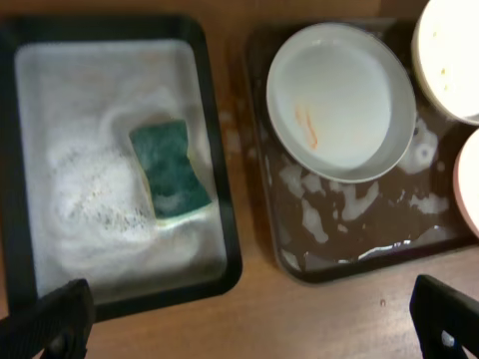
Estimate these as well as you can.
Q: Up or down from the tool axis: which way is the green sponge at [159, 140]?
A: In the gripper's own frame, pointing straight at the green sponge at [159, 140] requires the gripper to move down.
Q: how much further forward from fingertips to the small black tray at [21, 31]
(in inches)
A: 9.8 in along the approach axis.
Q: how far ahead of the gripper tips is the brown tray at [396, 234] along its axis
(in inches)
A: Around 9.6 in to go.
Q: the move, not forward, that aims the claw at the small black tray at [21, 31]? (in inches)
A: 8.3 in to the left and 2.6 in up in the gripper's frame.
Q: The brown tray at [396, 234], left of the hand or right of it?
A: Should be right.
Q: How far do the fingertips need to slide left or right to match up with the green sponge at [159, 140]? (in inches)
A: 3.5 in to the left, roughly.
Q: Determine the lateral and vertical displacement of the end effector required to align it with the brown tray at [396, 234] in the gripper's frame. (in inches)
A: Aligning the claw with the brown tray at [396, 234] in the end effector's frame takes 6.6 in to the right and 6.1 in down.
